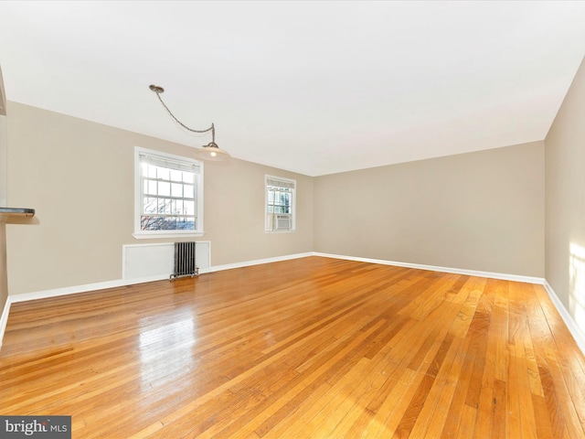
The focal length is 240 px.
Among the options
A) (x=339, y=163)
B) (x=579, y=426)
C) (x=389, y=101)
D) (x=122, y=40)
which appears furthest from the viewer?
(x=339, y=163)

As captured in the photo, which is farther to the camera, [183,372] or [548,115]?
[548,115]

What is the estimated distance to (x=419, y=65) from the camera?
2291 millimetres

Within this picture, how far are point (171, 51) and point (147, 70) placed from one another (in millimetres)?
483

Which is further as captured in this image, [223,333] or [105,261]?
[105,261]

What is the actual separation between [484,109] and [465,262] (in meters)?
3.31

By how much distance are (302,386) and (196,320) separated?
1.57m

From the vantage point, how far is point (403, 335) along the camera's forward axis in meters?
2.35

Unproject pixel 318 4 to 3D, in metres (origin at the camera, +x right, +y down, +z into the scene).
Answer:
(0.18, -1.51, 1.65)

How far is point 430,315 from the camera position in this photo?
2.83 m

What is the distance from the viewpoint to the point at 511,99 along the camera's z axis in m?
2.91

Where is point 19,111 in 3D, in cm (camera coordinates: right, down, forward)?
(-371, -147, 320)

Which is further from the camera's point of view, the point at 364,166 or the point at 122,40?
the point at 364,166

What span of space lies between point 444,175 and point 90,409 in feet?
21.4

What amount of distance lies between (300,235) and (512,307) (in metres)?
5.26

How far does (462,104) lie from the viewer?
3057 mm

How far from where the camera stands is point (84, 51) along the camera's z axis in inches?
85.2

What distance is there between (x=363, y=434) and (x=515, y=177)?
18.1 ft

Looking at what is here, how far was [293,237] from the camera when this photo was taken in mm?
7402

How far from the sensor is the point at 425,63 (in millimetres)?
2262

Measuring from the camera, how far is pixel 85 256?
12.2 feet

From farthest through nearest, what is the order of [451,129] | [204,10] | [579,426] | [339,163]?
[339,163]
[451,129]
[204,10]
[579,426]

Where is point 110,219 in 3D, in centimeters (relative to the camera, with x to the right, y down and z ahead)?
(-306, 1, 395)
